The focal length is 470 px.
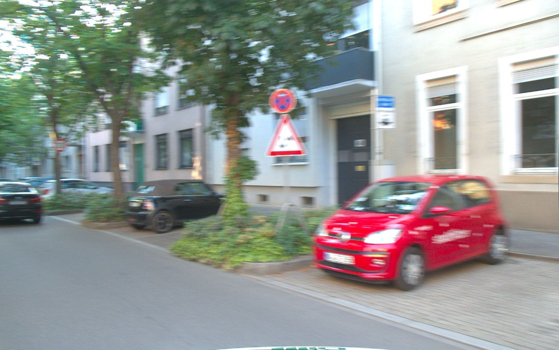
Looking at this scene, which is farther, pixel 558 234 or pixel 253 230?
pixel 558 234

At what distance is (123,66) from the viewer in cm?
1560

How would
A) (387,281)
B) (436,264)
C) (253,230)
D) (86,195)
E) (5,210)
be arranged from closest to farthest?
(387,281), (436,264), (253,230), (5,210), (86,195)

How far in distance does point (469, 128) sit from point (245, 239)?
22.4 feet

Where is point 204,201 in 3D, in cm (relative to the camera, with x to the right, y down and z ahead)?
(-236, 83, 1399)

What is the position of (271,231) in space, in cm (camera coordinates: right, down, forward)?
(-21, 96, 793)

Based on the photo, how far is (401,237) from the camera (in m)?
6.26

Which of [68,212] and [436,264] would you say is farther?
[68,212]

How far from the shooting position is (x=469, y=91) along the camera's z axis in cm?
1175

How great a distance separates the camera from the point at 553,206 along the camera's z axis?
10.2 meters

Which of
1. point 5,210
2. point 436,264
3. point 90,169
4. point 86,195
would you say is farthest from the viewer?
point 90,169

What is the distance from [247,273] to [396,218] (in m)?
2.76

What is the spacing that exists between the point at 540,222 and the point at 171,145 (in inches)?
773

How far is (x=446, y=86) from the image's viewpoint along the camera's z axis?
1250cm

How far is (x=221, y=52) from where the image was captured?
25.5ft

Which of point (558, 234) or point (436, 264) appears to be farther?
point (558, 234)

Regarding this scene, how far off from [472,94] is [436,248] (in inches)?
251

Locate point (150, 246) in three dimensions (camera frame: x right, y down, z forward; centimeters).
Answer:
(-312, 165, 1103)

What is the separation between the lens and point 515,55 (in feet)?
35.6

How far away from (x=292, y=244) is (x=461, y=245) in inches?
107

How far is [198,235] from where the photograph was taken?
916 centimetres

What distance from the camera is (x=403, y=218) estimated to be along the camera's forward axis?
6462mm

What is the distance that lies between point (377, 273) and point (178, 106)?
21038 millimetres
